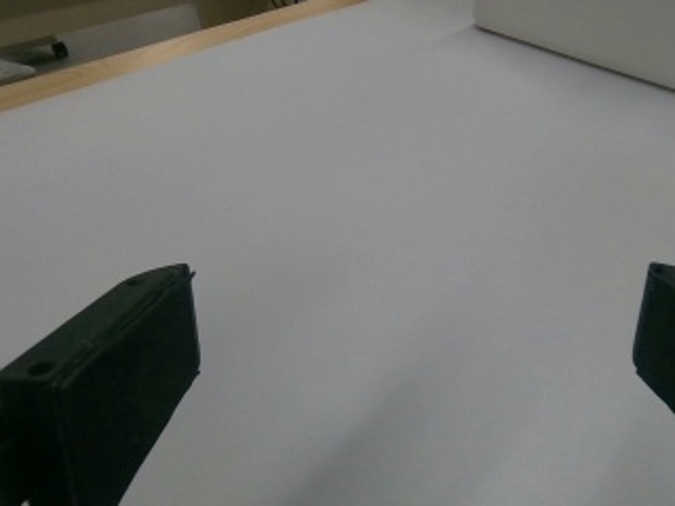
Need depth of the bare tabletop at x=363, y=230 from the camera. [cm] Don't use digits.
Twenty-three centimetres
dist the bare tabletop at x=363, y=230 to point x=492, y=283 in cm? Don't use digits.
Seven centimetres
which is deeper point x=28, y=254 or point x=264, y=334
Point x=28, y=254
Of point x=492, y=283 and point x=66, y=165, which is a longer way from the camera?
Point x=66, y=165
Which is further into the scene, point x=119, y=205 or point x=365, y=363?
Point x=119, y=205
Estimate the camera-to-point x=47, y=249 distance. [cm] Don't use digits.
Twenty-three centimetres
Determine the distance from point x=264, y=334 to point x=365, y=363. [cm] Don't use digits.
Four centimetres
